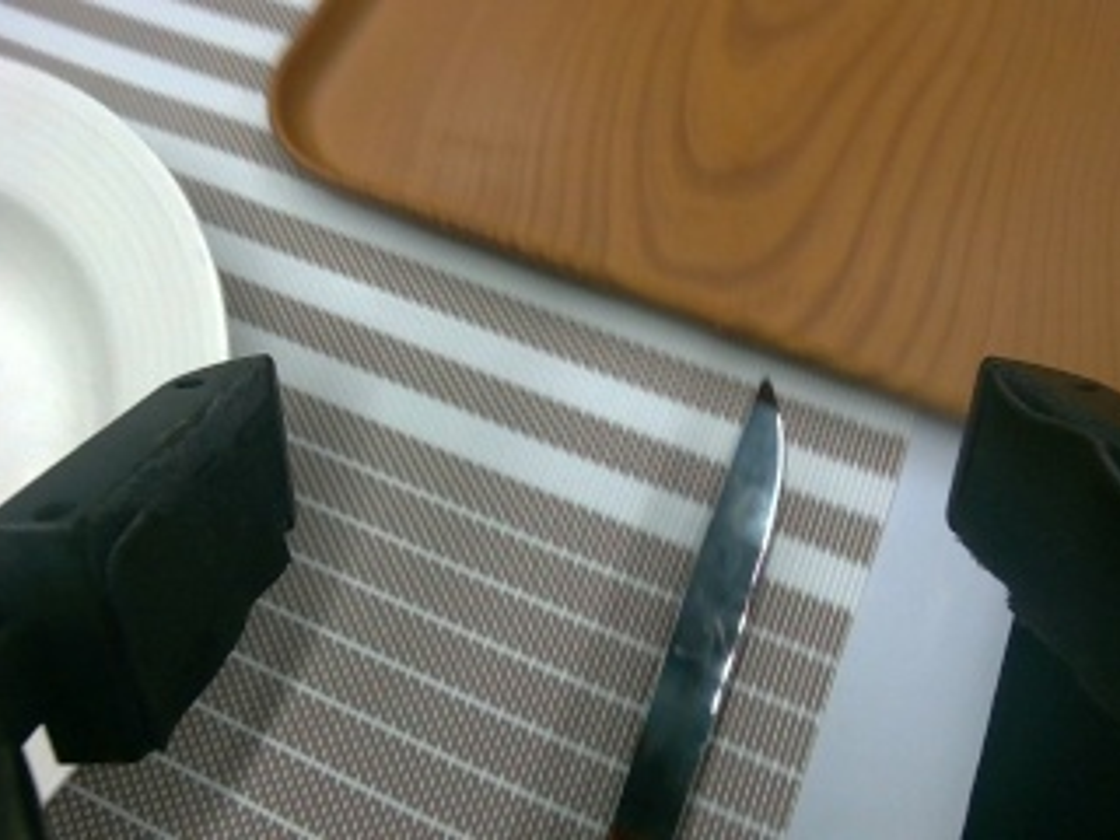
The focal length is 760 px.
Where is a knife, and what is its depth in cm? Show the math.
Pixel: (708, 631)
Edges: (680, 605), (744, 625)
Size in pixels = sqrt((744 - 680)^2 + (625 - 605)^2) = 67 px
Real size ≈ 1.4 cm
Distance from the camera = focal length * real size / size in pixels = 760 * 1.4 / 67 = 15.9 cm
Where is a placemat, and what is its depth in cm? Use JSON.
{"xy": [526, 579], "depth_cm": 17.2}
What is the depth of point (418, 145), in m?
0.211
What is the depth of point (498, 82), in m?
0.219
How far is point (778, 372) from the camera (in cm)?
18.9
